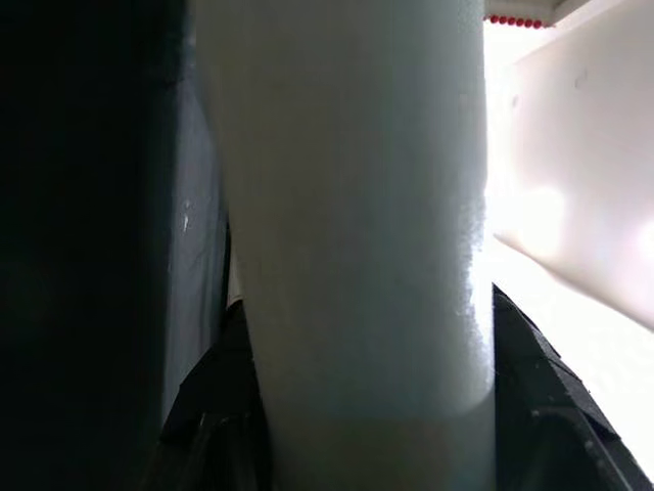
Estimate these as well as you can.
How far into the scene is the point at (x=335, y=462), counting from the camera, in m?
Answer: Its depth is about 0.060 m.
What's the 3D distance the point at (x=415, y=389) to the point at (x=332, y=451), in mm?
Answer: 16 mm or so.
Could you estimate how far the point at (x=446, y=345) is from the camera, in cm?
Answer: That's 5.7 cm.
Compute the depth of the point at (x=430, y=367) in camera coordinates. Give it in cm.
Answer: It's 5.7 cm away.
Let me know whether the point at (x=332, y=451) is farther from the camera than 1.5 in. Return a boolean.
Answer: true
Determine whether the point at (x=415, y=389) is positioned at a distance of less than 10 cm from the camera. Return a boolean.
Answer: true
